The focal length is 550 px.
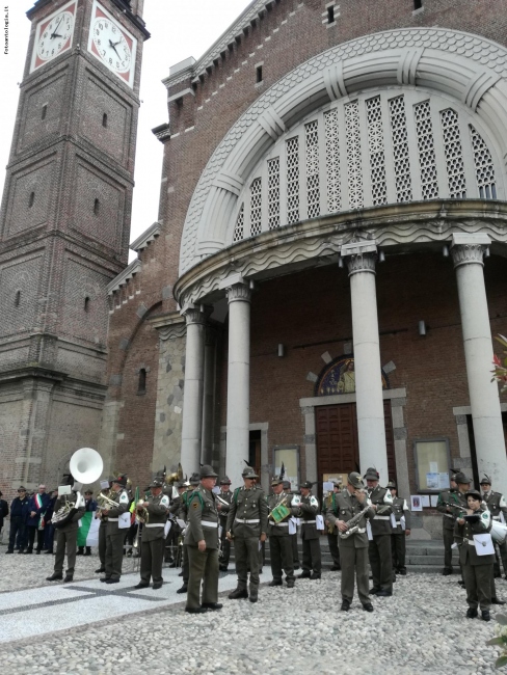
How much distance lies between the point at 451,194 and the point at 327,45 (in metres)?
7.10

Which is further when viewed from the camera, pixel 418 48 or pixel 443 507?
pixel 418 48

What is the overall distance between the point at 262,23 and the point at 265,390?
1338cm

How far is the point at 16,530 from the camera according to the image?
1603 centimetres

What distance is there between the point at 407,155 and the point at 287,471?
33.5ft

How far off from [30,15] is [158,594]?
30517 millimetres

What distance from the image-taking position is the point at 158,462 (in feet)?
59.9

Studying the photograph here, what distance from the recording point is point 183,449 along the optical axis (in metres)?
16.0

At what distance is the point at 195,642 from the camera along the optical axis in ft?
18.7

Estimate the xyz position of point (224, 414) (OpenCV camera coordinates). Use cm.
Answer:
(-99, 268, 1902)

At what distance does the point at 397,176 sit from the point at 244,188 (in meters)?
5.42

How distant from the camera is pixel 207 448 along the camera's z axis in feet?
60.0

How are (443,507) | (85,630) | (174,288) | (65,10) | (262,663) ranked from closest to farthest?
(262,663) → (85,630) → (443,507) → (174,288) → (65,10)

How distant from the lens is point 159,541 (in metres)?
9.03

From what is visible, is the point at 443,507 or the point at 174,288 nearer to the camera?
the point at 443,507

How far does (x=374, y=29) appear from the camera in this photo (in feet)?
56.9

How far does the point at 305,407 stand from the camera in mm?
17500

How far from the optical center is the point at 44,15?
28000 mm

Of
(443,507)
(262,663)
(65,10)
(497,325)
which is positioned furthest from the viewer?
(65,10)

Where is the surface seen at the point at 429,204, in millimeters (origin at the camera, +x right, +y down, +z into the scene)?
(4046, -3067, 12633)

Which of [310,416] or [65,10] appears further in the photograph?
[65,10]

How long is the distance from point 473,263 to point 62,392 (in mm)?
15201

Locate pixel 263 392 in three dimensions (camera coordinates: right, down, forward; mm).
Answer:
(331, 1829, 18438)
